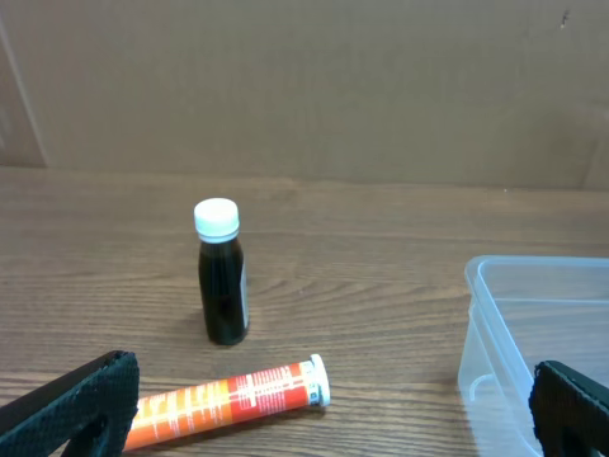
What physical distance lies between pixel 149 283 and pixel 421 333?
0.838 feet

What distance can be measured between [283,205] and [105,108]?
28.7cm

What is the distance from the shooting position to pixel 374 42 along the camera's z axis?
1.709ft

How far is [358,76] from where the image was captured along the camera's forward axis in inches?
21.41

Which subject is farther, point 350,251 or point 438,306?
point 350,251

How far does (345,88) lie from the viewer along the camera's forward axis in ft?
1.814

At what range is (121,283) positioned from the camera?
401 millimetres

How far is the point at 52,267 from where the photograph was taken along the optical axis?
0.424 m

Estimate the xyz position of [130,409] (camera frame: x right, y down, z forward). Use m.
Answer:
(-0.039, 0.041, 0.096)

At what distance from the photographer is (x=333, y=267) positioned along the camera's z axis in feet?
1.397

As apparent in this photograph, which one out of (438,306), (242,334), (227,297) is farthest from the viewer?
(438,306)

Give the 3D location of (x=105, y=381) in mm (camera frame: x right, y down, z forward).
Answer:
(-40, 31, 85)

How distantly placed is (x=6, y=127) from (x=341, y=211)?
499 mm

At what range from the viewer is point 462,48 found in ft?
1.691

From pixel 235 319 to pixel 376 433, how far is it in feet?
0.428

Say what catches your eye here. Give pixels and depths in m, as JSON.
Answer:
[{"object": "container", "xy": [492, 331], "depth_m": 0.204}, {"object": "white cap", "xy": [217, 220], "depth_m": 0.285}, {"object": "orange tube", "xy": [231, 396], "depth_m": 0.258}]

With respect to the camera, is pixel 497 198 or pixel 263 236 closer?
pixel 263 236

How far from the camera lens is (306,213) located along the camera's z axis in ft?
1.731
